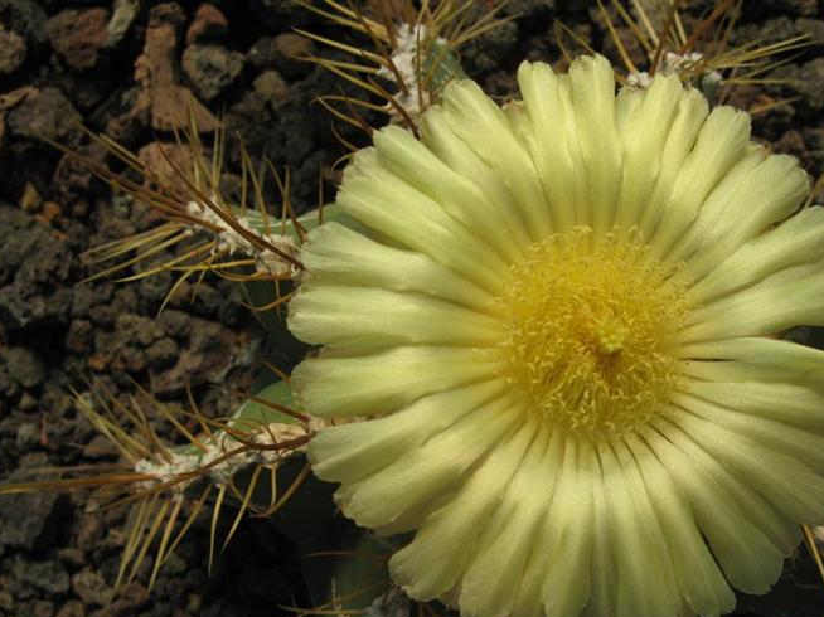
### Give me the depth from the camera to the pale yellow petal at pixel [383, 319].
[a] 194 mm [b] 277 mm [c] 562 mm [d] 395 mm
[a]

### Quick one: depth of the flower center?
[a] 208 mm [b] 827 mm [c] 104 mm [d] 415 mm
[a]

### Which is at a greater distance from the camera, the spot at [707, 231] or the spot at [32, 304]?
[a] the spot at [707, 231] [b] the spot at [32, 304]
[b]

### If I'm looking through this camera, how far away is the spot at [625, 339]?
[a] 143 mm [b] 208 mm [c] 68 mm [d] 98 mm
[b]

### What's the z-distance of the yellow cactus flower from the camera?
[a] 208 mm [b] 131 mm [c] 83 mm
[a]

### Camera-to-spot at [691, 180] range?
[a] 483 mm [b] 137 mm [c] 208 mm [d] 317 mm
[c]

